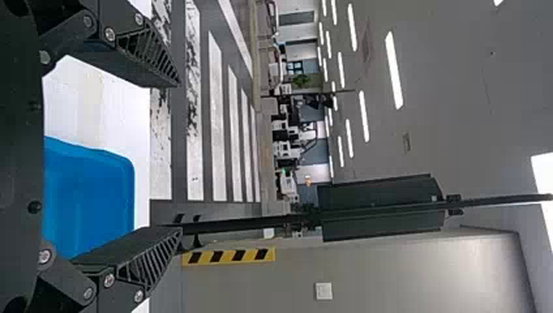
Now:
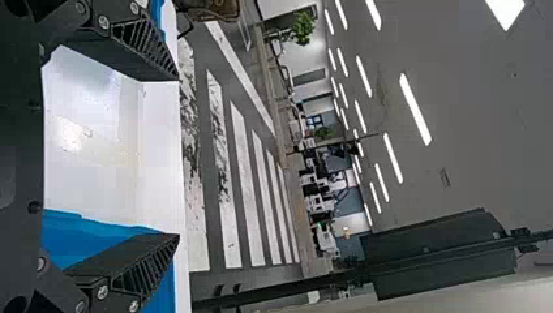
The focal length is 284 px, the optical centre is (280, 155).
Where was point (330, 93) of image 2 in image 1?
[315, 39]
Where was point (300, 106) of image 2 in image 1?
[283, 48]
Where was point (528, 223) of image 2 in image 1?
[465, 192]
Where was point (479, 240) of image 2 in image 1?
[419, 201]
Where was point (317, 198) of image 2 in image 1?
[285, 145]
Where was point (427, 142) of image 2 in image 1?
[398, 106]
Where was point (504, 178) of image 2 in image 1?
[456, 150]
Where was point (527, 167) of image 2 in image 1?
[477, 143]
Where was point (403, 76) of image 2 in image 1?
[390, 35]
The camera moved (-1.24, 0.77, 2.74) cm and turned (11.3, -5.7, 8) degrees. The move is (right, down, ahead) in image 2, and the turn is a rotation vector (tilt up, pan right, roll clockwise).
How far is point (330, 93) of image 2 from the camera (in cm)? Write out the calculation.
Same point in image 1: (315, 39)
Lens distortion: small
With the camera's turn undone = (315, 39) rotated by (-11.3, 5.7, -8) degrees = (329, 94)
Disparity in x = 329 - 330 = -1 px, too small to triangulate
Estimated depth ~ 801.5 cm
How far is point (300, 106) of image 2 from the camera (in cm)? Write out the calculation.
Same point in image 1: (283, 48)
Lens distortion: small
With the camera's turn undone = (283, 48) rotated by (-11.3, 5.7, -8) degrees = (300, 107)
Disparity in y = 107 - 106 = 1 px, too small to triangulate
Estimated depth ~ 816.4 cm
